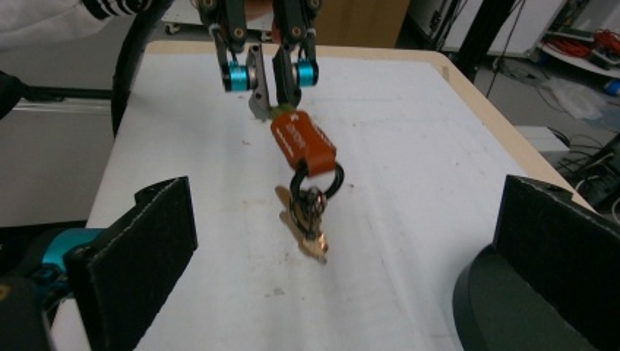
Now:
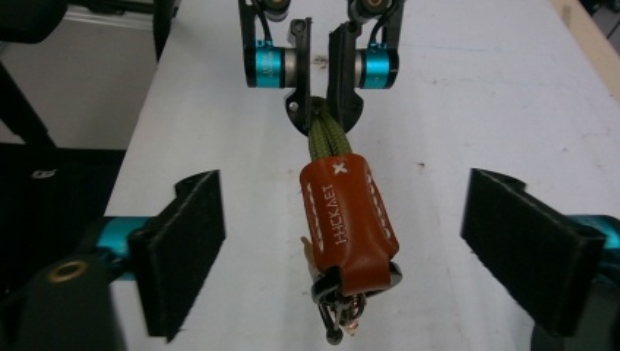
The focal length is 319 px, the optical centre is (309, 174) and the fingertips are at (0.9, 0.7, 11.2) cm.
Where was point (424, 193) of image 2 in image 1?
[356, 207]
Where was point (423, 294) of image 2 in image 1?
[365, 282]
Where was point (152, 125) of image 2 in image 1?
[120, 176]
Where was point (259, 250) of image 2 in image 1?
[225, 267]
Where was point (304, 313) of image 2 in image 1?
[268, 313]
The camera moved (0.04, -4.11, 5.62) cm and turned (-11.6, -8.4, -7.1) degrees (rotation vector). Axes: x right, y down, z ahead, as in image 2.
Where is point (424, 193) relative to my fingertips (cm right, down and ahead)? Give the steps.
Match in image 1: (356, 207)
Lens distortion: small
With the camera's turn undone = (356, 207) rotated by (11.6, 8.4, 7.1) degrees = (404, 151)
Disparity in y = 151 − 193 = -42 px
Pixels from centre = 151 − 174 = -23 px
Depth = (focal length × move down − pixels from centre × move ahead) ÷ disparity = (319 × (-4.11) − (-23) × 5.62) ÷ (-42) = (-1311.09 − (-129.26)) ÷ (-42) = -1181.83 ÷ (-42) = 28.1 cm
Right of the camera = (x − centre x) × depth ÷ focal length = (424 − 309) × 28.1 ÷ 319 = 10.1 cm
Down from the camera = (y − centre y) × depth ÷ focal length = (193 − 174) × 28.1 ÷ 319 = 1.7 cm
Offset = (right, down, depth) − fingertips = (10.1, 1.7, 28.1) − (0.9, 0.7, 11.2) = (9.2, 1.0, 16.9) cm
Would closing now pinch that exact spot? no
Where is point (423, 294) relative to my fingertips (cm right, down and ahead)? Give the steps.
Match in image 1: (365, 282)
Lens distortion: small
With the camera's turn undone = (365, 282) rotated by (11.6, 8.4, 7.1) degrees = (401, 225)
Disparity in y = 225 − 294 = -69 px
Pixels from centre = 225 − 174 = 51 px
Depth = (focal length × move down − pixels from centre × move ahead) ÷ disparity = (319 × (-4.11) − 51 × 5.62) ÷ (-69) = (-1311.09 − 286.62) ÷ (-69) = -1597.71 ÷ (-69) = 23.2 cm
Right of the camera = (x − centre x) × depth ÷ focal length = (423 − 309) × 23.2 ÷ 319 = 8.3 cm
Down from the camera = (y − centre y) × depth ÷ focal length = (294 − 174) × 23.2 ÷ 319 = 8.7 cm
Offset = (right, down, depth) − fingertips = (8.3, 8.7, 23.2) − (0.9, 0.7, 11.2) = (7.4, 8.0, 12.0) cm
Would closing now pinch that exact spot? no
